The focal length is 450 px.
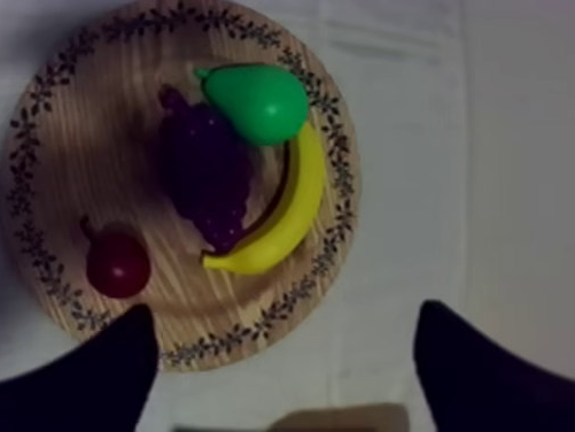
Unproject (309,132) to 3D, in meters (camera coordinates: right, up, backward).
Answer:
(0.016, 0.061, -0.322)

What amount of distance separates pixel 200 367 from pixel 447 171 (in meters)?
0.295

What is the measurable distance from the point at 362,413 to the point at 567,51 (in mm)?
426

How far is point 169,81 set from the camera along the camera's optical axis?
0.278m

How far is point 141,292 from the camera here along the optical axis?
11.71 inches

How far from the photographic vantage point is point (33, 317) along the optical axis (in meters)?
0.262

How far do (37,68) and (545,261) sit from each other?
486 millimetres

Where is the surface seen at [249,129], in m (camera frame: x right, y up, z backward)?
(-0.023, 0.053, -0.271)

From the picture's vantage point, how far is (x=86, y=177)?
263mm

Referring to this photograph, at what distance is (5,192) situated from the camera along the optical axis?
0.241m

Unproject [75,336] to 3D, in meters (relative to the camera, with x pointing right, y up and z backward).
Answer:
(-0.146, -0.082, -0.273)

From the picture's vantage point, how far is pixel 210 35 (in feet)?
0.922

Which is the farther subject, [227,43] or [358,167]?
[358,167]

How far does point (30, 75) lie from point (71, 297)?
147mm

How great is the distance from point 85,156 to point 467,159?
14.24 inches

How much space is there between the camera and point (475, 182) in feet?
1.535

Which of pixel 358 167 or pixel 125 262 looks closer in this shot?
pixel 125 262

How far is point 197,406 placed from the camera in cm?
35.0

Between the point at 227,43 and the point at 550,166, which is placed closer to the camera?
the point at 227,43

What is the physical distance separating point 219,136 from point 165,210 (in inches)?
2.73

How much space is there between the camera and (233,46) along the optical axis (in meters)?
0.289
